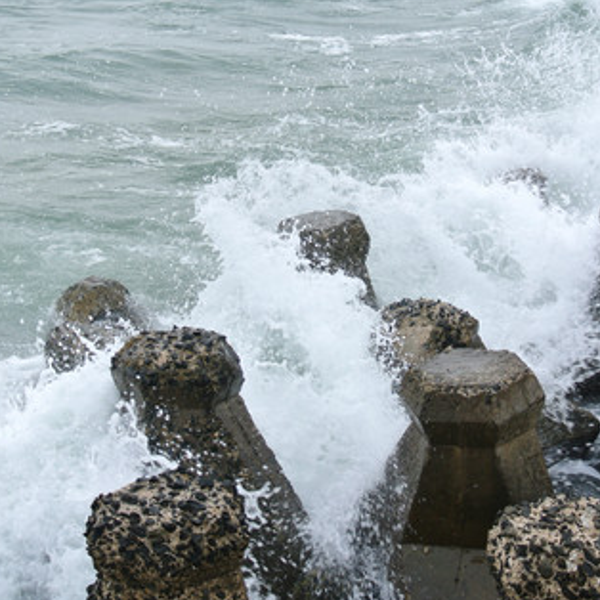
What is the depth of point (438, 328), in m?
4.547
